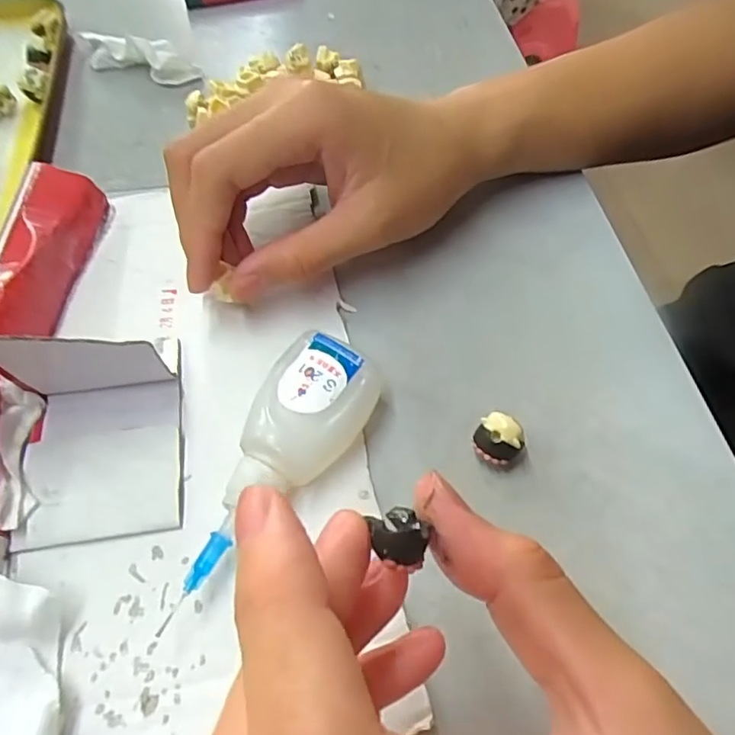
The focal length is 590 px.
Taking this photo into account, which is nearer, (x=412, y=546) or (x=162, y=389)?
(x=412, y=546)

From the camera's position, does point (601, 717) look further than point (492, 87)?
No

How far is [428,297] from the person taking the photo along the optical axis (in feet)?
0.822

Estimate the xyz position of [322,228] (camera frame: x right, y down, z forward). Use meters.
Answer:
(-0.017, -0.052, 0.220)

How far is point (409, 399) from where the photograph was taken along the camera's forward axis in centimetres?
22.1

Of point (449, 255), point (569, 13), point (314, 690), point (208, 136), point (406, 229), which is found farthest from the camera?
point (569, 13)

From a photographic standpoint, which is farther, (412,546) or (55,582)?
(55,582)

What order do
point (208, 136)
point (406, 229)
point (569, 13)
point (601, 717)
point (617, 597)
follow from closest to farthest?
point (601, 717), point (617, 597), point (208, 136), point (406, 229), point (569, 13)

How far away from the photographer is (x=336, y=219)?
22.1 centimetres

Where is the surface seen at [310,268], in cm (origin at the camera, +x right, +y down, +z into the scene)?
(-2.1, -3.8, 22.3)

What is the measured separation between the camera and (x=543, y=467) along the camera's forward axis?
204 millimetres

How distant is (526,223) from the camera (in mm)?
276

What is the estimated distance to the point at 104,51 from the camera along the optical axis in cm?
34.2

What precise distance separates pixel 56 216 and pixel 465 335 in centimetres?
17.5

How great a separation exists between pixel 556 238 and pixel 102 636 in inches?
9.26

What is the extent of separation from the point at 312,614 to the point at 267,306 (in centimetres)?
17.4

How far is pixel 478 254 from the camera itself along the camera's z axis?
0.872ft

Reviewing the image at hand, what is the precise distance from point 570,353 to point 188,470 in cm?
15.1

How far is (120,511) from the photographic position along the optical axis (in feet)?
0.620

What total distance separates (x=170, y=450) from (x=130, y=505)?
2.2cm

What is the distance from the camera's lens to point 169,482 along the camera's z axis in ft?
0.640

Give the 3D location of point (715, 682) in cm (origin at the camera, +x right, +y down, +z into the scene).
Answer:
(9.8, 8.8, 16.5)

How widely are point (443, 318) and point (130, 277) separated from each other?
13.5cm
